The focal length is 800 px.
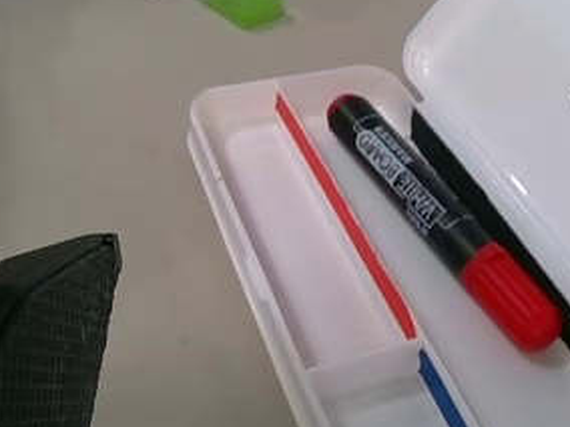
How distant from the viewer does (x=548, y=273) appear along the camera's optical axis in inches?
10.26

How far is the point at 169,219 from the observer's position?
0.299 meters

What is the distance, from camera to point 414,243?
0.936ft

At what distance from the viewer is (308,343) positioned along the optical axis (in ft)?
0.831

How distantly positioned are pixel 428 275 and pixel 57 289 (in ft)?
0.674

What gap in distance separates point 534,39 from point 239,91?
12.0cm

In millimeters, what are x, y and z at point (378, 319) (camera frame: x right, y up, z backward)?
(31, -35, -259)

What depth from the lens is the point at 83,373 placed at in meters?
0.089

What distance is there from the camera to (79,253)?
0.297ft

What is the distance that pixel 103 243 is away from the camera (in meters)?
0.099

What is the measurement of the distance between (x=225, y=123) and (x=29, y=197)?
0.084m

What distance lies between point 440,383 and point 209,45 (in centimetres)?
22.2

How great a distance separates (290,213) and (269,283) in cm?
3.5

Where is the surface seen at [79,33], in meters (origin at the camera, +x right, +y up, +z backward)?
(-0.101, 0.089, -0.393)

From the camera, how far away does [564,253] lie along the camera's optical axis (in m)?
0.271

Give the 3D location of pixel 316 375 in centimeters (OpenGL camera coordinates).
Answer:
(0.9, -4.8, -23.5)

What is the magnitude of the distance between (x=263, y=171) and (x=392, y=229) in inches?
2.32

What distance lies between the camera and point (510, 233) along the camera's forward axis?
10.83 inches
